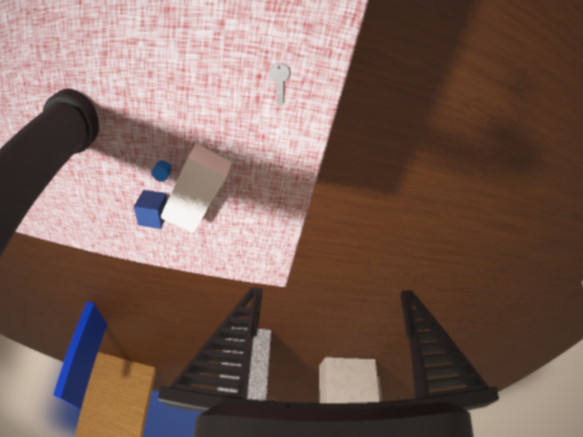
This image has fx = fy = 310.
the key at (279, 79)-the cube at (151, 209) closer to camera: The key.
farther one between the spot at pixel (197, 429) and the cap at (162, 171): The cap at (162, 171).
larger camera distance the spot at pixel (78, 358) or the spot at pixel (190, 210): The spot at pixel (78, 358).
